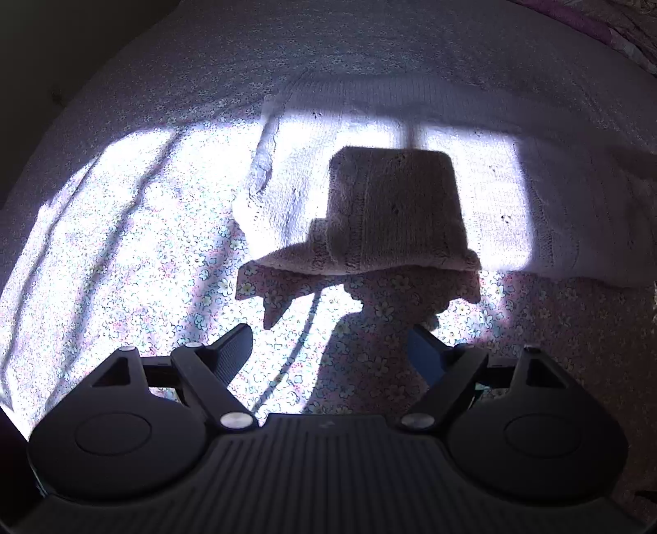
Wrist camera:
How much distance lies between the spot at <181, 314> and the pink knitted garment @ <394, 214>, point to point? Answer in meters. Answer: 0.165
Could you work out the distance between the floral bedsheet @ <122, 254> and the spot at <553, 207>? Answer in meters. Answer: 0.359
How far is the spot at <526, 244> to the spot at <161, 318>? Answer in meters. Answer: 0.266
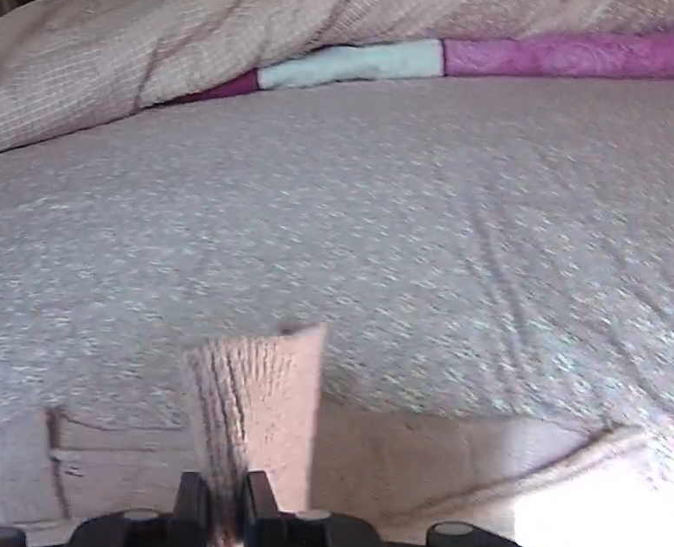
How much distance lies between the crumpled pink quilt @ <294, 18> and the spot at <222, 284>, point to point? Answer in meters. Answer: 0.645
Could you work out the distance between the pink knit garment @ <427, 461> and the spot at <443, 132>? Answer in meters. Answer: 0.489
How far is the spot at <557, 306> to the spot at <390, 66>? Answer in meters. Answer: 0.668
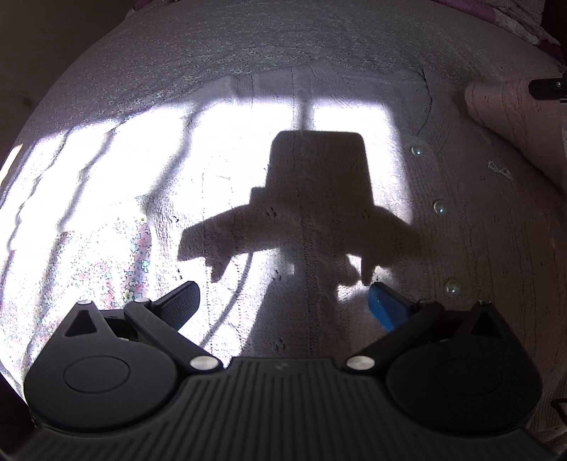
How much distance lies between the small pale pink knit cardigan @ <478, 227> and the spot at <404, 155>, point to point? Answer in meters. Answer: 0.094
Could you work out the distance between the spot at <459, 165> and the spot at <345, 397>? Answer in meters. Answer: 0.245
How far is the spot at <199, 215> to the spot at <428, 338>? Answer in meters. Answer: 0.191
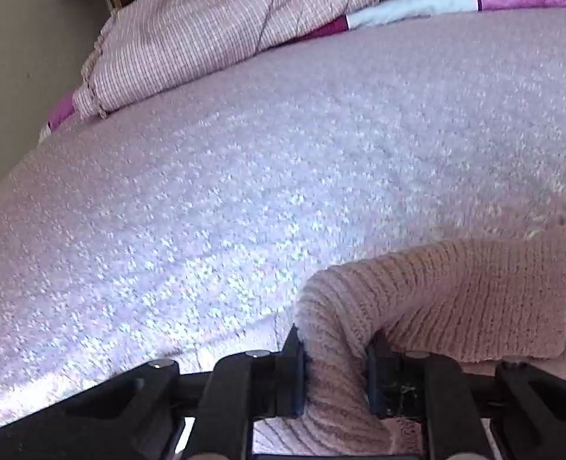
How much distance lies between the small pink knitted sweater @ <464, 298> and the pink flowered bedsheet @ <281, 191>, point to point? Answer in meters. Answer: 0.259
Could you work out the distance between the spot at <321, 38> and the spot at <165, 388>? Answer in meters. Answer: 0.898
How far is the spot at <553, 66> to the spot at <333, 323>? Answer in meters. Answer: 0.527
